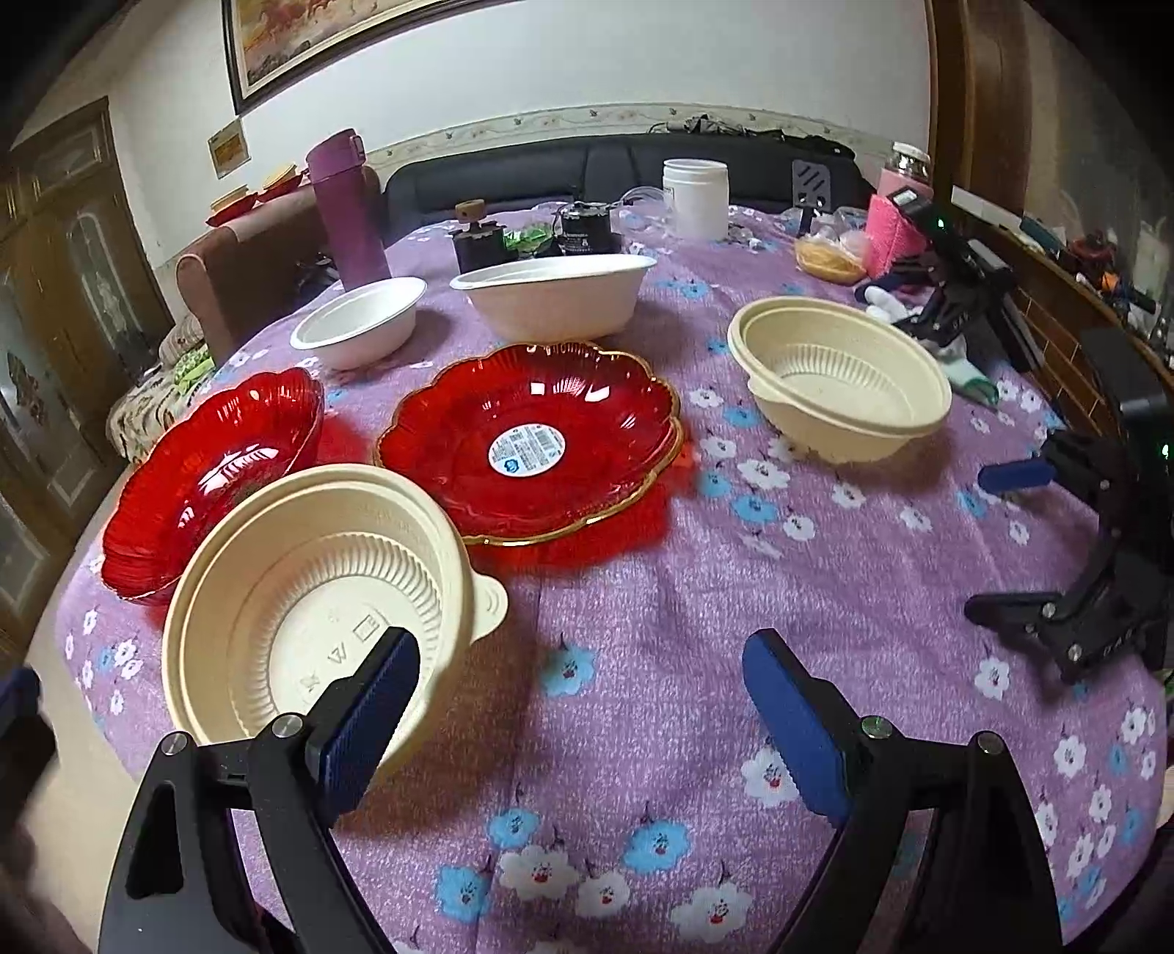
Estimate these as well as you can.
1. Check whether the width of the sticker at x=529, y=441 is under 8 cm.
yes
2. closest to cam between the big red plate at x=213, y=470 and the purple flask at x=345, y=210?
big red plate
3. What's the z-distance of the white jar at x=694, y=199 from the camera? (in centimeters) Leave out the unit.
44.4
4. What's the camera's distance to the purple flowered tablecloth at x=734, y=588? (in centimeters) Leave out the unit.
18.2
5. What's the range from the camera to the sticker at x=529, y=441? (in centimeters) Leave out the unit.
25.6
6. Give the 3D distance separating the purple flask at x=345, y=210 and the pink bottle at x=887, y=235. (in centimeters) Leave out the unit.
61.6
